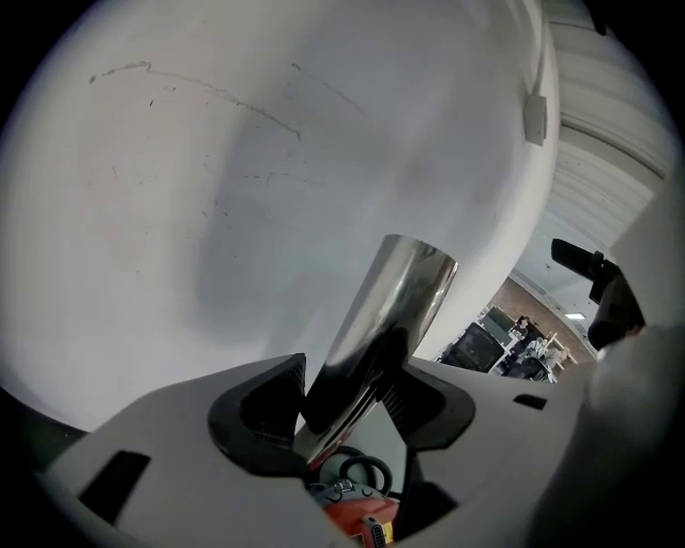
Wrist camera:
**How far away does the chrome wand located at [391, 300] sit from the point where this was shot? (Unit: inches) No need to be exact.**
3

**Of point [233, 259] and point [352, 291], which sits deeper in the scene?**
point [352, 291]

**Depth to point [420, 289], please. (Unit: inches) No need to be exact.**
3

